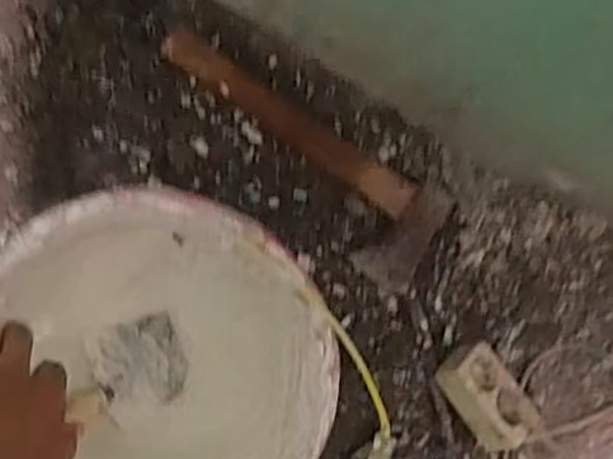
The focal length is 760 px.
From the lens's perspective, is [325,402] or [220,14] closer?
[325,402]

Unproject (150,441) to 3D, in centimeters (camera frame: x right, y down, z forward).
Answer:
(-14.7, 20.0, 70.8)

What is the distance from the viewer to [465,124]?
0.791m

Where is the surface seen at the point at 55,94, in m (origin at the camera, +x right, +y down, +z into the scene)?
(-0.243, -0.131, 0.722)

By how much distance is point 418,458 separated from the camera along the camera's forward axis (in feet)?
2.700

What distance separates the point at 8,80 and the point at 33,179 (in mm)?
100

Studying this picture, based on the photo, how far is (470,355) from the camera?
0.808 meters

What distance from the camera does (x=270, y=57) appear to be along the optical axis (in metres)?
0.769

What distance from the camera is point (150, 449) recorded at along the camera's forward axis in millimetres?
703

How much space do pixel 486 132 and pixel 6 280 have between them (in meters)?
0.473

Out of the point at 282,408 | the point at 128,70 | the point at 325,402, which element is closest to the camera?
the point at 325,402

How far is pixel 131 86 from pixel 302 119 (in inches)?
6.95

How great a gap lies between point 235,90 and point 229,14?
0.249 feet

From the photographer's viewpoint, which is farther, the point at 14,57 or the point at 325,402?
the point at 14,57

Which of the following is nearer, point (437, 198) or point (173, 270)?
point (173, 270)

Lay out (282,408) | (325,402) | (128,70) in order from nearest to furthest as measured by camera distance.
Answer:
(325,402) → (282,408) → (128,70)

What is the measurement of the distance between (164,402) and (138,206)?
8.94 inches

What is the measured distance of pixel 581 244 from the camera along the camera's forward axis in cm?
84.5

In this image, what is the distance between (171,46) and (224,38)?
0.194 ft

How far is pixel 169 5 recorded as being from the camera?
74.5 cm

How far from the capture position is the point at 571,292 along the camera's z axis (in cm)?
85.4

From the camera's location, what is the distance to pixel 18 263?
1.846ft

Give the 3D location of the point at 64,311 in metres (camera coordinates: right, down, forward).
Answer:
(-0.226, 0.076, 0.696)
